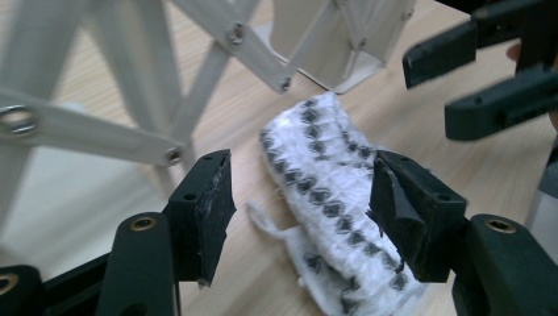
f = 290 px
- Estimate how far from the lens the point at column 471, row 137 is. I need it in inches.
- Roughly 5.1 inches from the viewpoint.
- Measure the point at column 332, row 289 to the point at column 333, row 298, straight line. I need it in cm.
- Close to 0.4 centimeters.
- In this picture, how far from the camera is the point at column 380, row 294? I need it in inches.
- Looks like 5.6 inches.
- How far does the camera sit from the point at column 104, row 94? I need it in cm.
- The camera is 23.9 centimeters from the point at column 104, row 94.
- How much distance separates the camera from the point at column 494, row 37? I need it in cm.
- 15.9 centimeters, roughly.
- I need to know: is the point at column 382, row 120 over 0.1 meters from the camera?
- Yes
